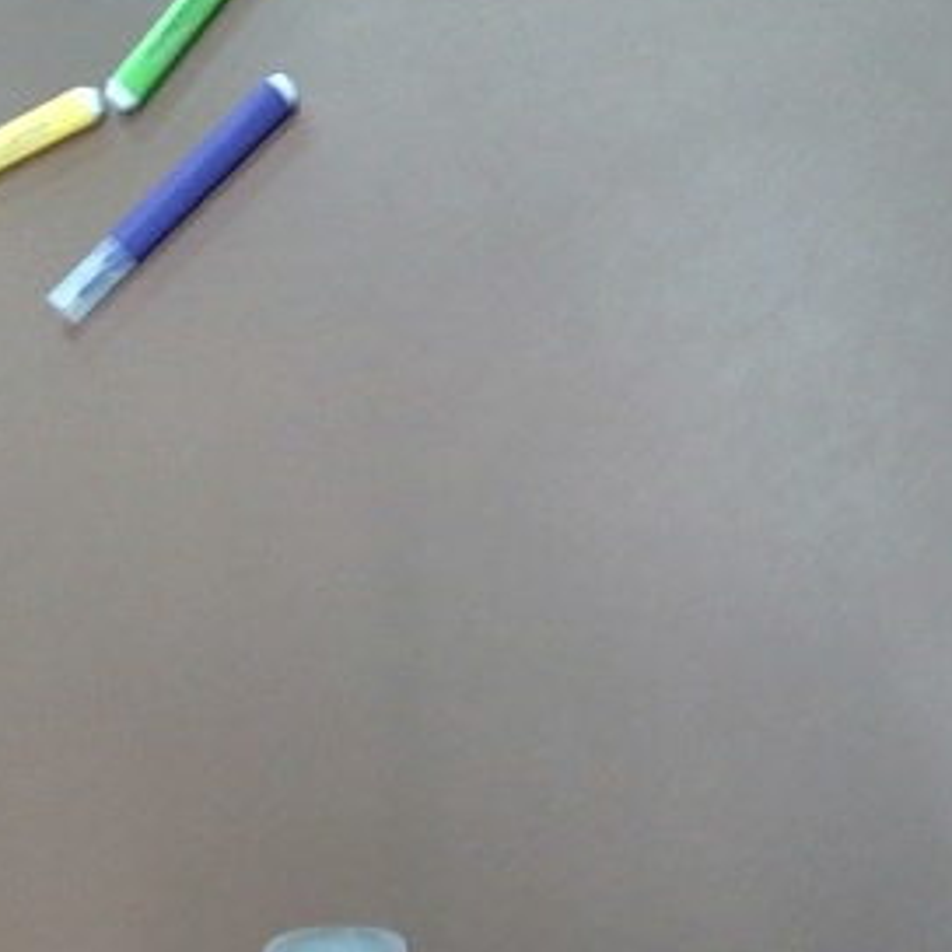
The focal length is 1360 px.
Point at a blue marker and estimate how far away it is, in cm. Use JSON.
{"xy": [267, 106], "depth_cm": 54.7}
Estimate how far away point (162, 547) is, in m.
0.480
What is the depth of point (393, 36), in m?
0.552
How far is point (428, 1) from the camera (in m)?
0.553
